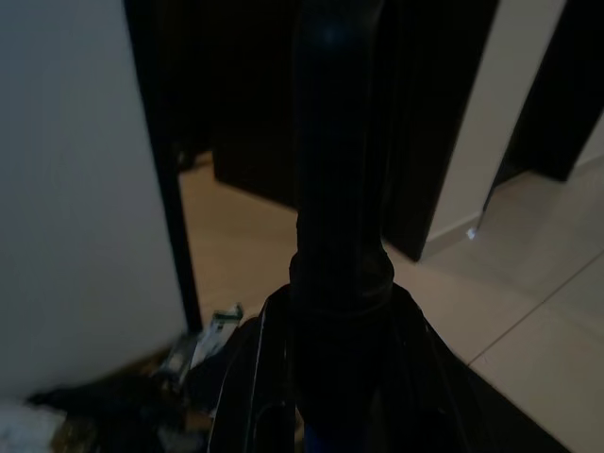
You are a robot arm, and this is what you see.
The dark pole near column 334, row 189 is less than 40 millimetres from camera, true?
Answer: nope
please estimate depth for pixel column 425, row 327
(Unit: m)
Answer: 0.076 metres
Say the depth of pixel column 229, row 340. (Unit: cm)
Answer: 75.7 centimetres
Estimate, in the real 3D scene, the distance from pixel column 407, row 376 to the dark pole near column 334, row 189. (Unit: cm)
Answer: 3.5 centimetres
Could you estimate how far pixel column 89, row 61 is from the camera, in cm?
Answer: 43.8 centimetres
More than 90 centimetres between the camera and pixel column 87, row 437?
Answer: nope
